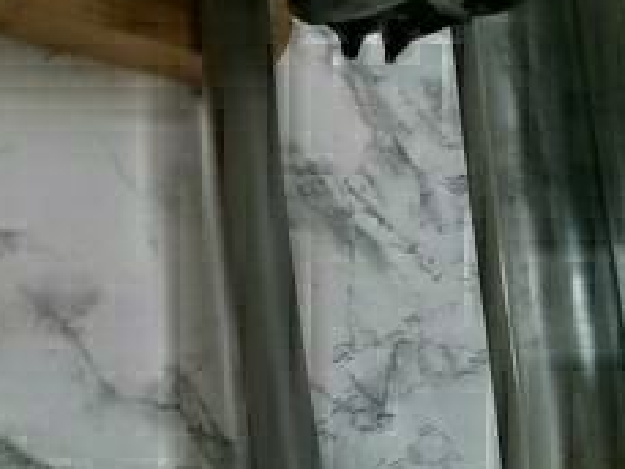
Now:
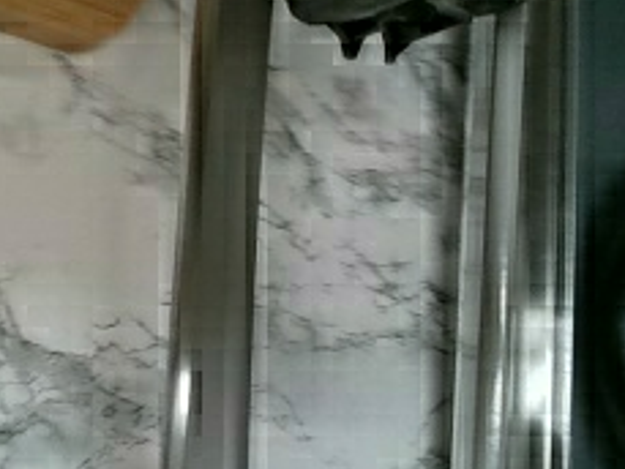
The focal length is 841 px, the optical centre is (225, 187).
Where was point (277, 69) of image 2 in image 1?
[379, 79]
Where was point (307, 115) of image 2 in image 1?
[409, 126]
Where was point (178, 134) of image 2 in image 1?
[315, 165]
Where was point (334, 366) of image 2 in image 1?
[472, 389]
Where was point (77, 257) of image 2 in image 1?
hidden
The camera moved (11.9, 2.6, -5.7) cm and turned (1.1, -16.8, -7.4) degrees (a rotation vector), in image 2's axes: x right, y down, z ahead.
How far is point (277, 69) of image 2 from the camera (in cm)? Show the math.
Same point in image 1: (379, 79)
Lens distortion: small
Without the rotation = (379, 79) rotated by (-1.1, 16.8, 7.4) degrees = (669, 125)
Disparity in x = 669 − 277 = 392 px
Pixels from centre = 669 − 225 = 444 px
Depth = (focal length × move right − pixels from centre × move ahead) / disparity = (841 × 11.9 − 444 × (-5.7)) / 392 = (10007.9 − (-2530.8)) / 392 = 12538.7 / 392 = 32.0 cm
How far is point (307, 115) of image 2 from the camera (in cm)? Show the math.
Same point in image 1: (409, 126)
Lens distortion: small
Without the rotation = (409, 126) rotated by (-1.1, 16.8, 7.4) degrees = (699, 180)
Disparity in x = 699 − 307 = 392 px
Pixels from centre = 699 − 225 = 474 px
Depth = (focal length × move right − pixels from centre × move ahead) / disparity = (841 × 11.9 − 474 × (-5.7)) / 392 = (10007.9 − (-2701.8)) / 392 = 12709.7 / 392 = 32.4 cm
